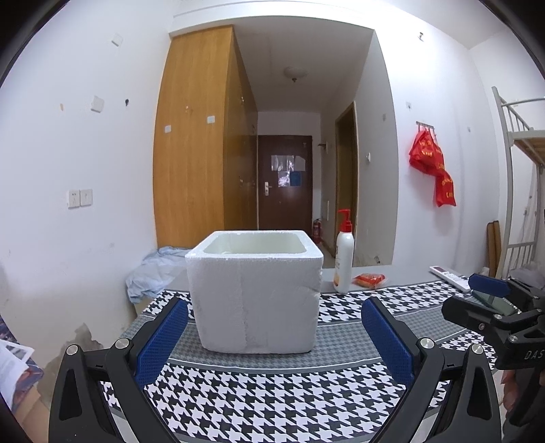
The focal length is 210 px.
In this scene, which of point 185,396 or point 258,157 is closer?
point 185,396

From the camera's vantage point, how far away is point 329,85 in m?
2.323

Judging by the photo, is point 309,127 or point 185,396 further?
point 309,127

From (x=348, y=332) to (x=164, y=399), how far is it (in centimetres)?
31.4

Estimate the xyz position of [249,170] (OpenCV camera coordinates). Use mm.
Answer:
(-343, -935, 2835)

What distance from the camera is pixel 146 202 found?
52.55 inches

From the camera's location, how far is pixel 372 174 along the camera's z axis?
1.730 metres

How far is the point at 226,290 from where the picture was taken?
25.8 cm

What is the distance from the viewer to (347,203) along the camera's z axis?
2811mm

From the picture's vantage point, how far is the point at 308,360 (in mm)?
274

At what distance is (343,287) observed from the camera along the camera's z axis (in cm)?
46.9

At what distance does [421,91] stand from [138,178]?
231.6cm

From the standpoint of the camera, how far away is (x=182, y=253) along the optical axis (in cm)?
143.1

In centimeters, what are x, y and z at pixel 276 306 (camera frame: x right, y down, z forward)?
(0.3, 9.2, 26.6)

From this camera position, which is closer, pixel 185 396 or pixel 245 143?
pixel 185 396

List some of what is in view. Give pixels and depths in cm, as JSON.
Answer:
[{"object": "black-and-white patterned cloth", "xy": [259, 402], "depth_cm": 19.8}, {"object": "worktop", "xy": [341, 392], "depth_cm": 20.6}, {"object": "white pump bottle", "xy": [343, 259], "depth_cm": 46.0}, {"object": "white remote", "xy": [449, 277], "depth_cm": 45.9}, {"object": "small orange packet", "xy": [370, 280], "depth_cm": 49.3}, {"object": "white foam box", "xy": [254, 293], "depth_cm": 26.0}]

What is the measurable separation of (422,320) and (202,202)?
1.450m

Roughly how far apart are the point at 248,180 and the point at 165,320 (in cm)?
280.2
